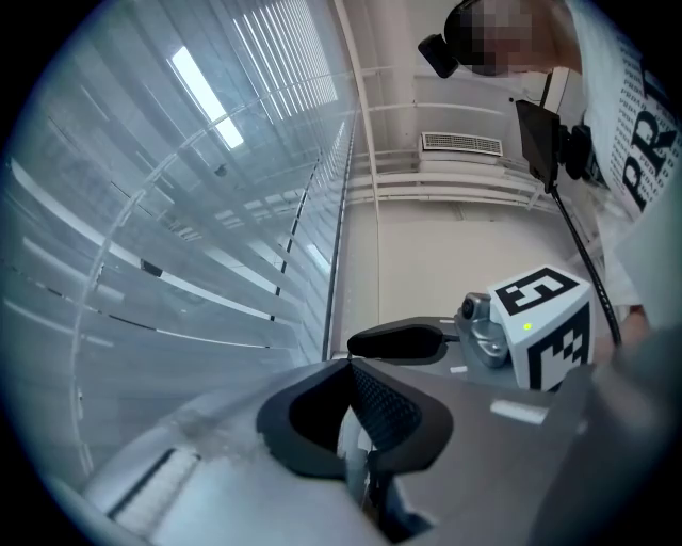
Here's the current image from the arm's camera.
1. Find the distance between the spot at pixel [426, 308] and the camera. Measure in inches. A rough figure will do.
Somewhere near 51 in.
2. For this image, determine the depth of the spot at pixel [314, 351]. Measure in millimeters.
146 mm or so.
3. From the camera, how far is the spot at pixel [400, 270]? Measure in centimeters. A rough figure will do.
The spot at pixel [400, 270] sits about 145 cm away.
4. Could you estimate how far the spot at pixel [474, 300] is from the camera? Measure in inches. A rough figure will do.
I'd estimate 4 in.
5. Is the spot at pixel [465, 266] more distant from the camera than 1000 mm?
Yes.
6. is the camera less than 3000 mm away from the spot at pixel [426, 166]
Yes.
